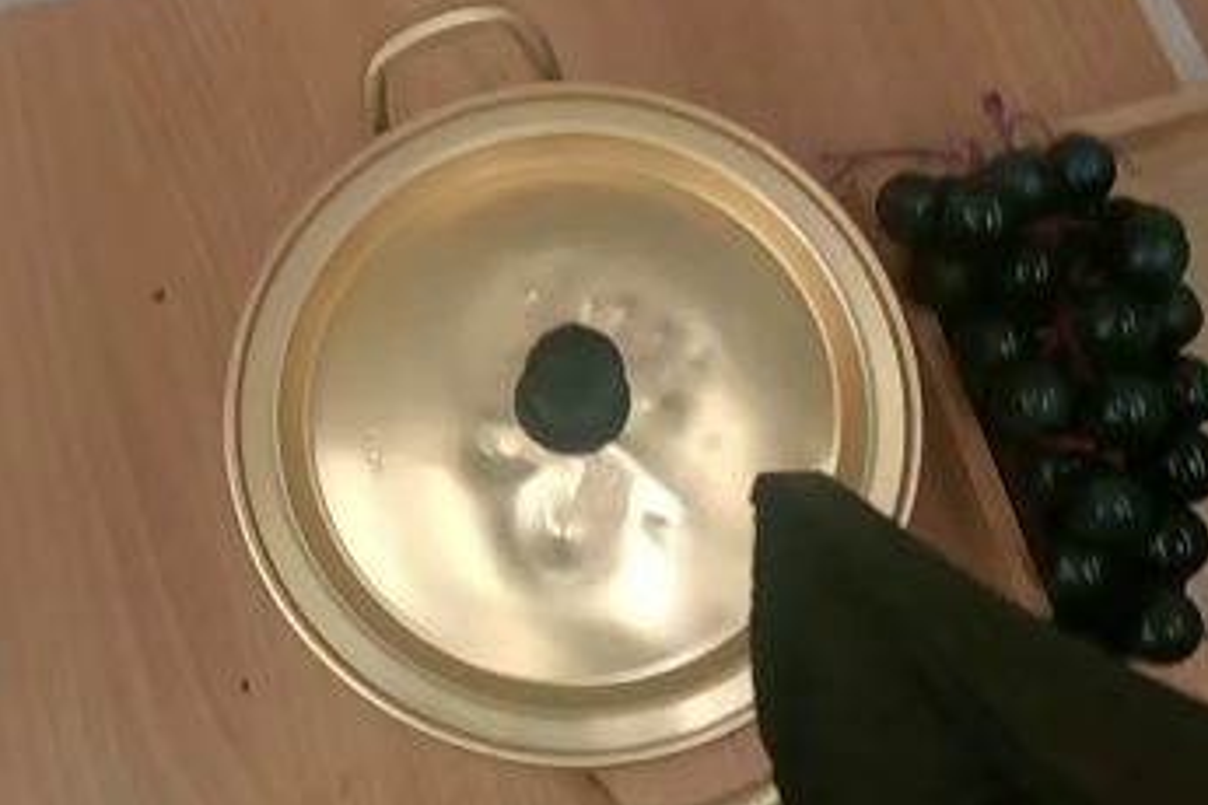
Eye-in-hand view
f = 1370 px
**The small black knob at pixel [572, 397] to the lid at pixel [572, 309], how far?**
Around 4 centimetres

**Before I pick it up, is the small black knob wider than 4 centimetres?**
Nope

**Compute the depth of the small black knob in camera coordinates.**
Around 31 centimetres

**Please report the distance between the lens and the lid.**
Around 34 centimetres

